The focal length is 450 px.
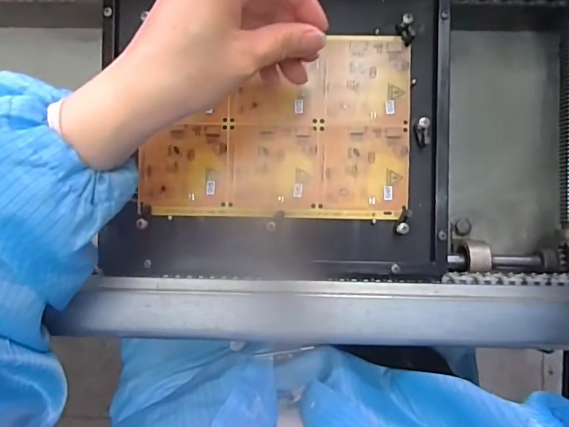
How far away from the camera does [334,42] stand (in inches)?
14.09

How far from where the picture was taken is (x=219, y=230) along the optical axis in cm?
35.6

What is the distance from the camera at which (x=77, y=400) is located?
105.9 cm

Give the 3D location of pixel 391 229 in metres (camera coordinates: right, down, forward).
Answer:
(0.084, 0.013, 0.352)

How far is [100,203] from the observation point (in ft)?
0.802

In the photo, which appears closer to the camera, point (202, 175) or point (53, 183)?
point (53, 183)

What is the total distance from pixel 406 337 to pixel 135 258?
0.723 ft

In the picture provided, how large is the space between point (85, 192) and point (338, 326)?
204mm

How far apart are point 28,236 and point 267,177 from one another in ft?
0.580

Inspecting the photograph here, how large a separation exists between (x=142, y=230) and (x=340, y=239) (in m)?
0.155

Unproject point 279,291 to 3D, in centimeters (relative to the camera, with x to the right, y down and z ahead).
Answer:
(-0.4, 6.1, 34.8)

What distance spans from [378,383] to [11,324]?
270 millimetres

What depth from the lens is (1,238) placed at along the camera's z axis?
0.228m

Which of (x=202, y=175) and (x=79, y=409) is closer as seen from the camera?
(x=202, y=175)

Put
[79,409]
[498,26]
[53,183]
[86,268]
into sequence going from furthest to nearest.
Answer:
[79,409]
[498,26]
[86,268]
[53,183]

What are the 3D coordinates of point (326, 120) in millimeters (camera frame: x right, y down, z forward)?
(33, -73, 355)

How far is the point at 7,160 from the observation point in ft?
0.700

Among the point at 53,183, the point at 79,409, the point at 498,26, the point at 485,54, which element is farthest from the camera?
the point at 79,409

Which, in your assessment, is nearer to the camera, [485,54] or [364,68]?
[364,68]

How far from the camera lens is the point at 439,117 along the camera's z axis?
352 mm

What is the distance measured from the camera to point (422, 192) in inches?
13.95

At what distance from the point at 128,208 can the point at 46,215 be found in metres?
0.126

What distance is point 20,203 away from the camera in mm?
218
